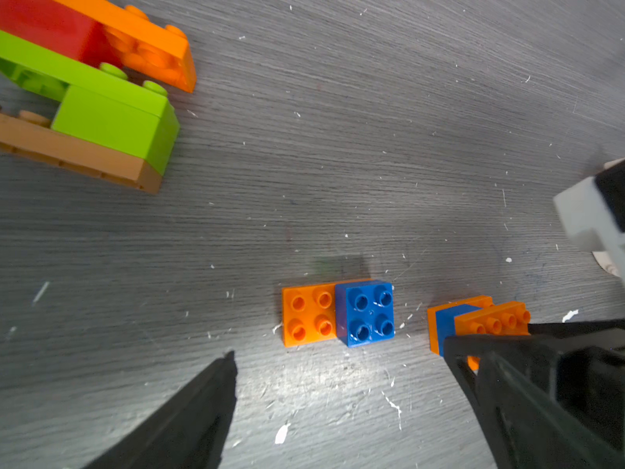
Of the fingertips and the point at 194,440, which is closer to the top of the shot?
the fingertips

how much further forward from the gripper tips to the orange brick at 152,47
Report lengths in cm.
around 8.0 centimeters

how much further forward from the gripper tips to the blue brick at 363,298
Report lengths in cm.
around 5.6 centimeters

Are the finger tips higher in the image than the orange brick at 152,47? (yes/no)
no

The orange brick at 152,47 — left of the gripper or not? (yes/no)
yes

